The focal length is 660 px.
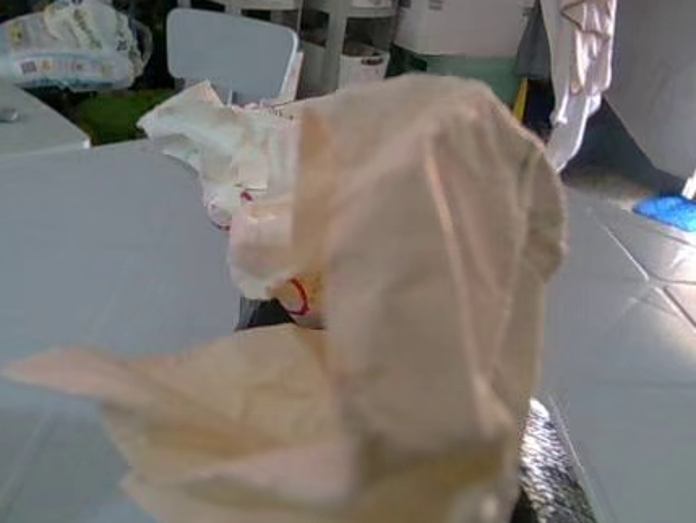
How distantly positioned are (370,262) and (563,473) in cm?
3.4

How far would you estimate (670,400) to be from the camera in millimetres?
342

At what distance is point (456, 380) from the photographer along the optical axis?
6.8 centimetres

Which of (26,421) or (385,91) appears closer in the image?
(385,91)

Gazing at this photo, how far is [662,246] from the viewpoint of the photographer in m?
0.523

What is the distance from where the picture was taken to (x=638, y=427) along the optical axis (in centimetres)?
31.6

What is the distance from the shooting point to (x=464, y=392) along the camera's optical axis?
6.8 cm

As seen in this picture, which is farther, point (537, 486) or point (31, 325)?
point (31, 325)

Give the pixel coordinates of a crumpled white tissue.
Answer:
[351,314]

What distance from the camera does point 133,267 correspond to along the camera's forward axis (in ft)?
1.170

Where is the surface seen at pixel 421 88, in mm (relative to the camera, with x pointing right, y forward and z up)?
(8, 76, 20)

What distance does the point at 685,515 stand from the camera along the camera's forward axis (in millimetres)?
272

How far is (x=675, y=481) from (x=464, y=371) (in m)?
0.263

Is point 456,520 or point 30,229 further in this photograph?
point 30,229

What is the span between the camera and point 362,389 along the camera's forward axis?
0.222 ft

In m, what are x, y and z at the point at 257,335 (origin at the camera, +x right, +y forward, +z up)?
(-0.011, 0.078, -0.009)

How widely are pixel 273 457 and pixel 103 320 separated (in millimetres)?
264
